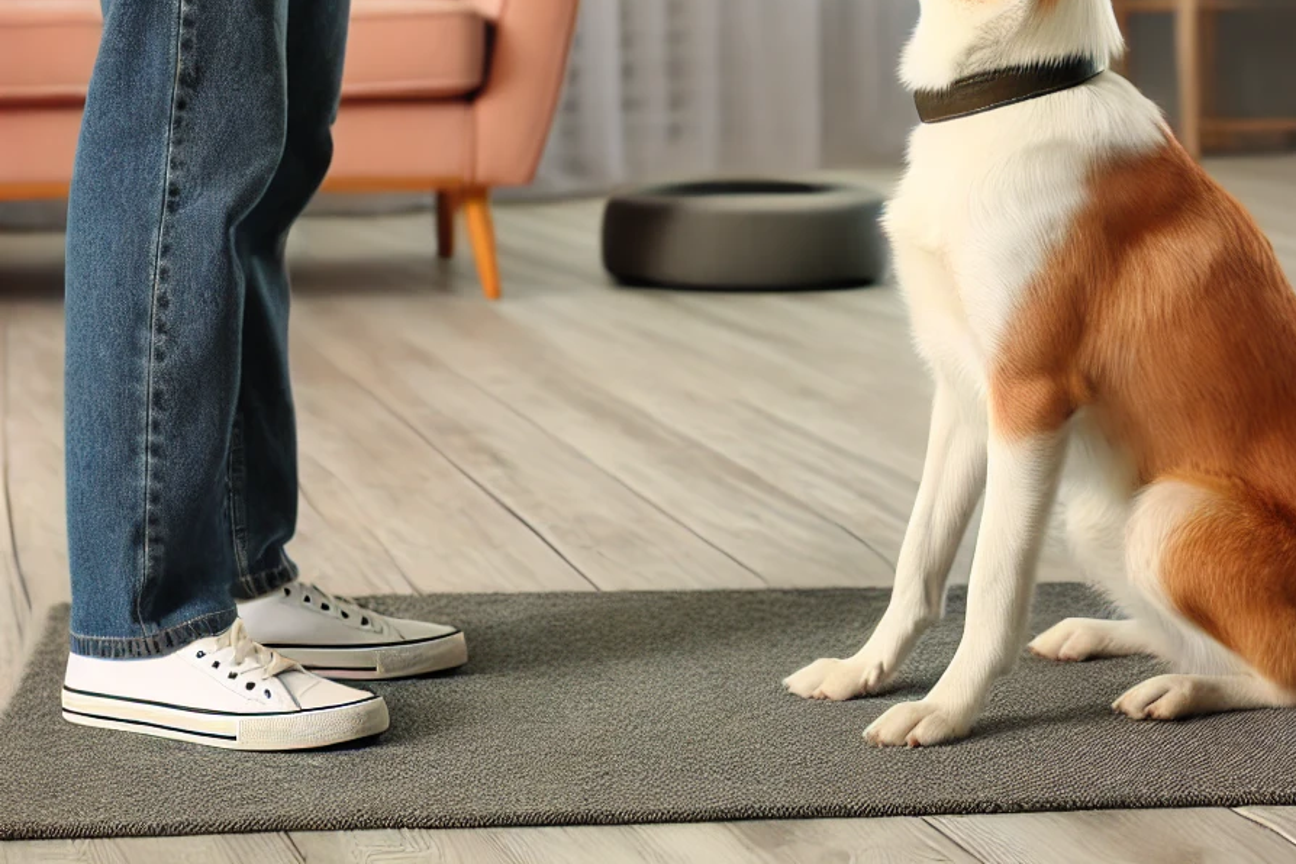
- How far does the blue jeans at (199, 115) sit from the sofa cushion at (413, 48)?
- Around 2.00 m
- How far does the white sneaker at (221, 698) extend at its longest?
- Around 0.30 m
- Hey, how wide's the white sneaker at (221, 698)?
- Around 0.11 m
